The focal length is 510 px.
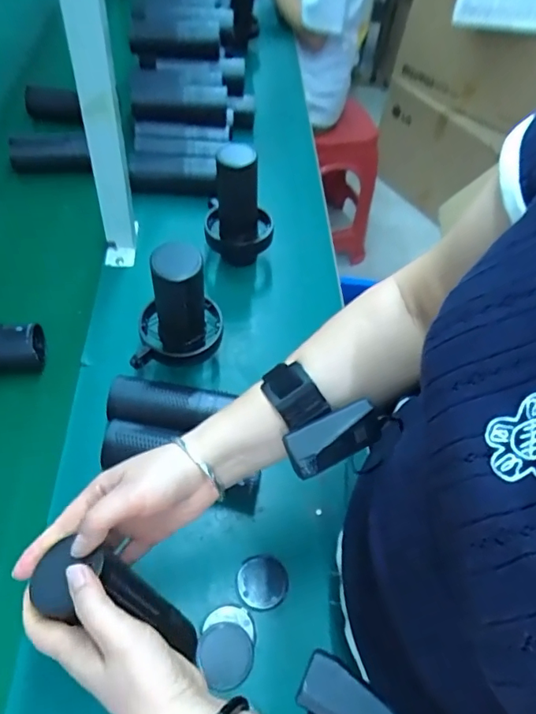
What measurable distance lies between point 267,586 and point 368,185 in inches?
61.43

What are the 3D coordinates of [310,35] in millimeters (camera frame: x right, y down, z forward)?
(119, -892, 1423)

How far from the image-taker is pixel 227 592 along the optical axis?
49.5 centimetres

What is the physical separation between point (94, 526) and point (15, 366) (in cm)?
34.0

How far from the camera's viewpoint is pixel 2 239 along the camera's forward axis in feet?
3.62

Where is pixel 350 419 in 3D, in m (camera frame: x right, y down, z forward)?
(0.058, 0.044, 0.361)

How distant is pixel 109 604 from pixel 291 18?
5.683 ft

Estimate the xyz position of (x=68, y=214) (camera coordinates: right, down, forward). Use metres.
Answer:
(-0.410, -0.292, 1.056)

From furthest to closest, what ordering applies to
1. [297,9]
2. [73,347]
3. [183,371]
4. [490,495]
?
[297,9]
[73,347]
[183,371]
[490,495]

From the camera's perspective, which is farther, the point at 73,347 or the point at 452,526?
the point at 73,347

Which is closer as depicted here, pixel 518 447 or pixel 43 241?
pixel 518 447

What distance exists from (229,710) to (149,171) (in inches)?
30.47

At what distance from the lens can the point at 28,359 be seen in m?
0.61

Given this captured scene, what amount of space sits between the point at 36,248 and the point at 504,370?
1.13 m

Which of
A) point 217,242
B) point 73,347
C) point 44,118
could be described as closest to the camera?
point 217,242

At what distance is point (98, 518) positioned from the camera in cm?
34.5

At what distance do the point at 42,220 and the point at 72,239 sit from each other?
0.232 ft

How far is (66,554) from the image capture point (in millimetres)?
358

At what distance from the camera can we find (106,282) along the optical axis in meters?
0.73

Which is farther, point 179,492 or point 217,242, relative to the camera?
point 217,242

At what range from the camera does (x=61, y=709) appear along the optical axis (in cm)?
43.9

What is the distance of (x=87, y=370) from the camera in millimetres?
644

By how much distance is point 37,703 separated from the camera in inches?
17.27
